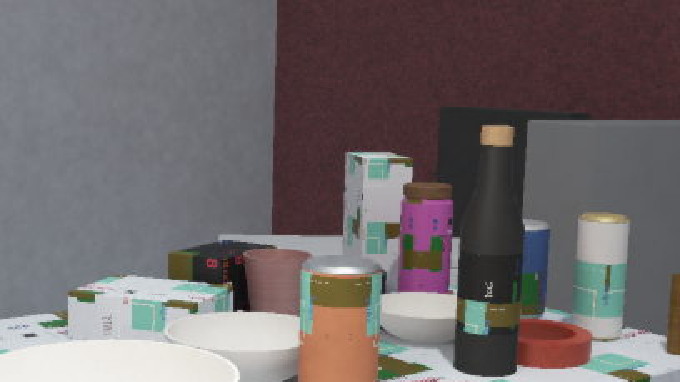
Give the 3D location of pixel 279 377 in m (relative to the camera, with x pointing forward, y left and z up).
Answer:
(0.864, 0.052, -0.161)

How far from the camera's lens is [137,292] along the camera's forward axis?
3.353 ft

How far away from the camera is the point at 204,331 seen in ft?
3.13

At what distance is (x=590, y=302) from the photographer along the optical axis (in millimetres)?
1083

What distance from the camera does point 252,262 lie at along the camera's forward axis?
3.558 feet

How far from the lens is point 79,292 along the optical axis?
101.5cm

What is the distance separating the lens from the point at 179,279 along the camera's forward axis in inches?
43.79

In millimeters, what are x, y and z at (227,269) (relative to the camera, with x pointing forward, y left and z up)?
(1096, 123, -86)

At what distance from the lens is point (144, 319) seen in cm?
99.6

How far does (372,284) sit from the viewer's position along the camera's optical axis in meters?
0.81

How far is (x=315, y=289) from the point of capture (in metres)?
0.80

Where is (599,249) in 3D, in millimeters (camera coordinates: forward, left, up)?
(1074, -274, -63)
